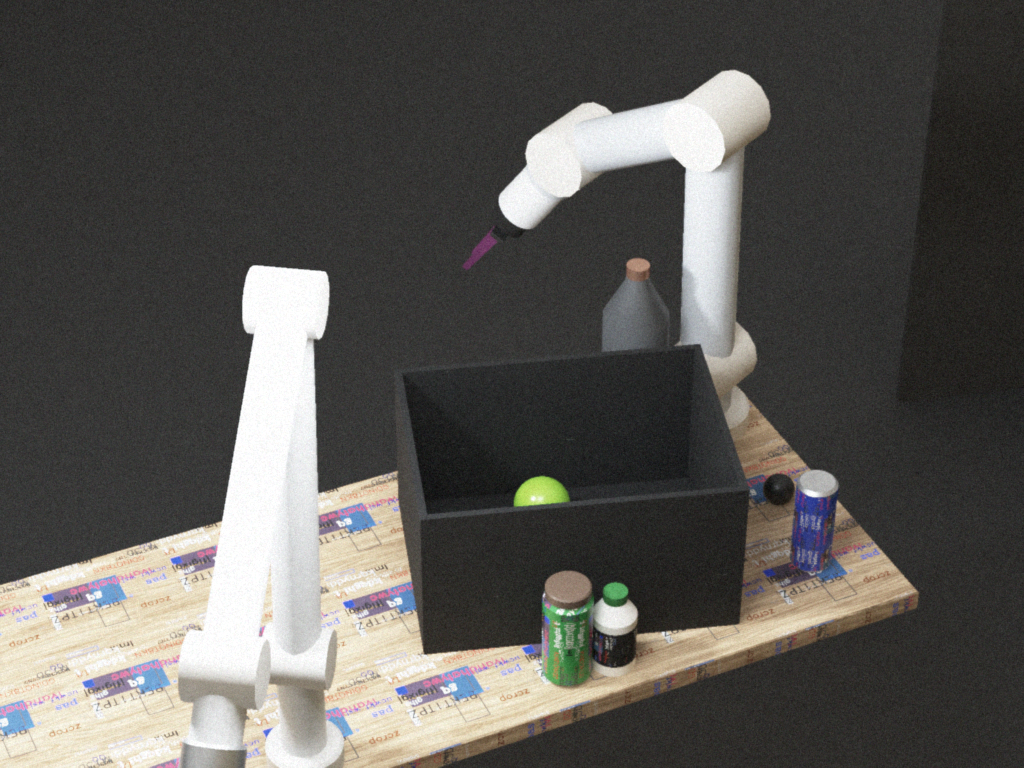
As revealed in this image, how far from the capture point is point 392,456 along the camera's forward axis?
465.5 centimetres

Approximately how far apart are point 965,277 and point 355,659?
189.7cm

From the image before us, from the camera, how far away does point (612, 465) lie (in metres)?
3.375

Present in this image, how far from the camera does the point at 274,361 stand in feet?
8.467

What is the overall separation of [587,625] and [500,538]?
14.8 centimetres

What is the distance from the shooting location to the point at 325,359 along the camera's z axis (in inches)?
192.56

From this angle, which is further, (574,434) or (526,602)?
(574,434)

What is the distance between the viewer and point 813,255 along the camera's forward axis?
5177 millimetres

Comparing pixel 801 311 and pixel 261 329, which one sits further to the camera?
pixel 801 311

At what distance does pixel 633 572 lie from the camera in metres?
3.102

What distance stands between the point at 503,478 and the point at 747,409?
36.6cm

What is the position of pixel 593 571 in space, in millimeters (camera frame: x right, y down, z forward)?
(100, 229, 3092)

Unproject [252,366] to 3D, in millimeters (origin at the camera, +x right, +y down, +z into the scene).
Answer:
(-266, -18, 2590)

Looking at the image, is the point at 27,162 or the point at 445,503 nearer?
the point at 445,503

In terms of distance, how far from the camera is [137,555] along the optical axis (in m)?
3.283

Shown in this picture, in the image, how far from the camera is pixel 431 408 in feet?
10.740

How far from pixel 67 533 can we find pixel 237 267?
858mm
